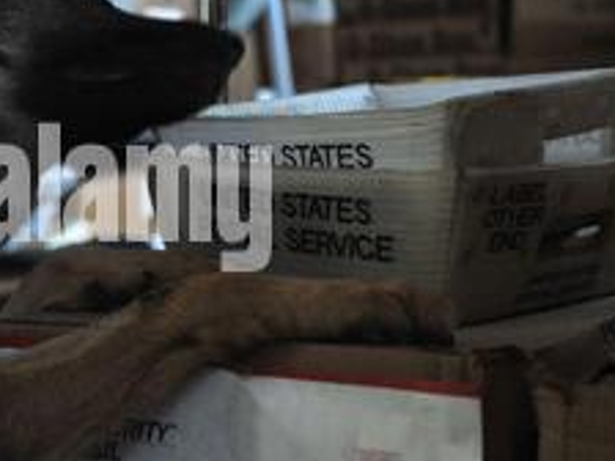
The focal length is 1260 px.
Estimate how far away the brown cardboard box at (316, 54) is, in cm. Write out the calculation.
Endpoints: (312, 24), (312, 90)
Actual size ≈ 16.1 cm
Apparent size = 90 - 24 = 66 px
Distance = focal length · actual size / apparent size = 1260 · 16.1 / 66 = 307.4 cm
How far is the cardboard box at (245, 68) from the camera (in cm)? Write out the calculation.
Endpoints: (252, 30), (240, 100)
Actual size ≈ 16.5 cm
Apparent size = √((252 - 240)² + (100 - 30)²) = 71 px
Distance = focal length · actual size / apparent size = 1260 · 16.5 / 71 = 292.8 cm
